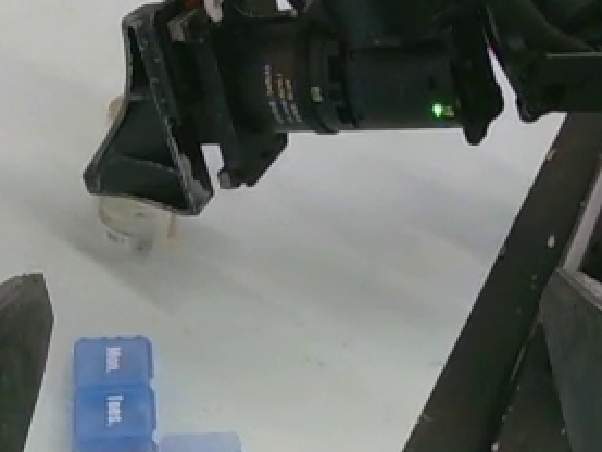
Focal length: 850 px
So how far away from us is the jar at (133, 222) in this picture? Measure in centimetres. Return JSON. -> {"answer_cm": 46.5}
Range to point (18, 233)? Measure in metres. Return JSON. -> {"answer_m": 0.505}
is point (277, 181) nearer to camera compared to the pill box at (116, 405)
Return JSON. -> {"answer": false}
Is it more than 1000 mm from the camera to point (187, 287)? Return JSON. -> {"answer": false}
